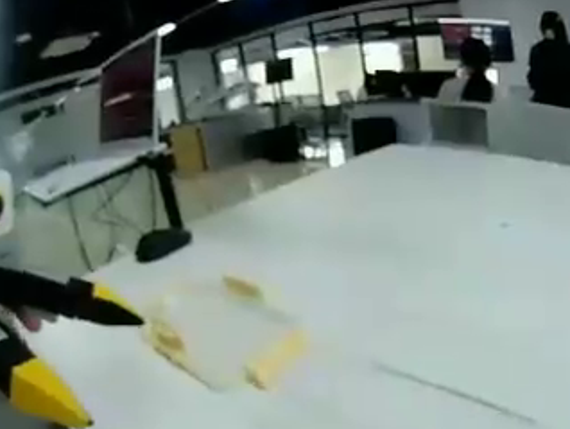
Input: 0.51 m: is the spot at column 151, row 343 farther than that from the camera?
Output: nope
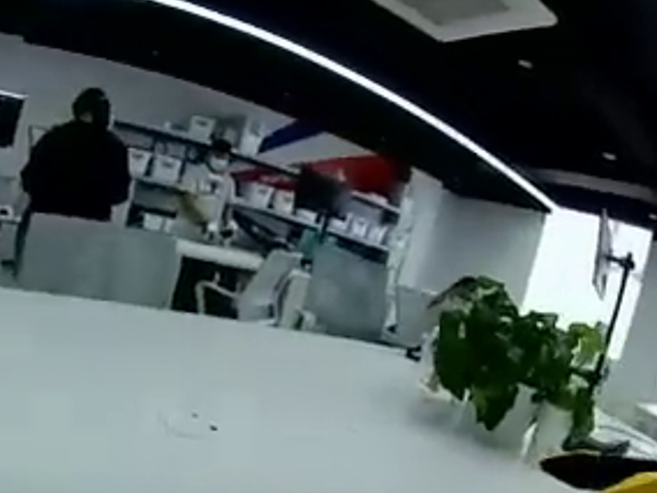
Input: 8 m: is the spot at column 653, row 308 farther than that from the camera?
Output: nope
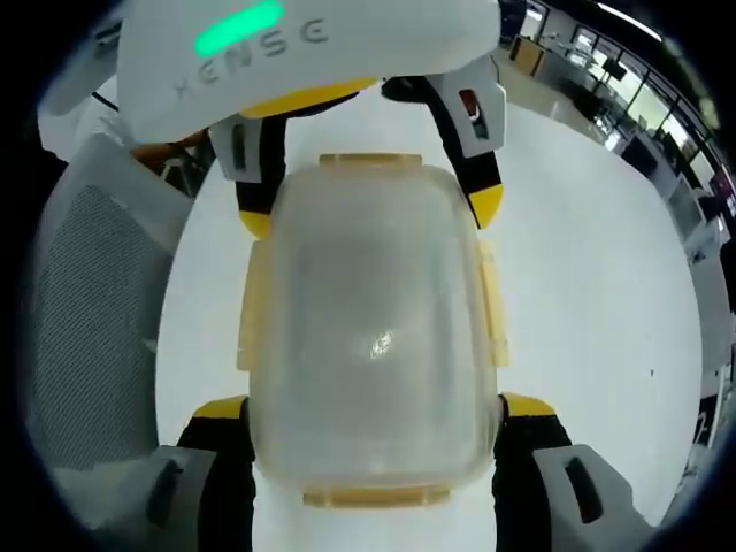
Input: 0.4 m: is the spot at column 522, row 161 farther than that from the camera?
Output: nope
